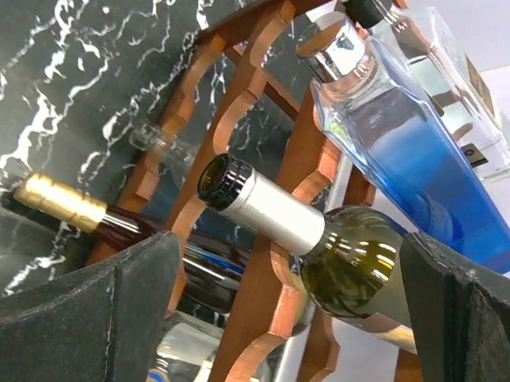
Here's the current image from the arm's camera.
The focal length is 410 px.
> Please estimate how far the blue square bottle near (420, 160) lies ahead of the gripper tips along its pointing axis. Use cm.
11.0
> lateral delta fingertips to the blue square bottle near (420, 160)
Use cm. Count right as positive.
8.3
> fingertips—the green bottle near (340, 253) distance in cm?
9.1
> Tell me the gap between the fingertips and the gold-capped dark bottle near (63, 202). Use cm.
26.3
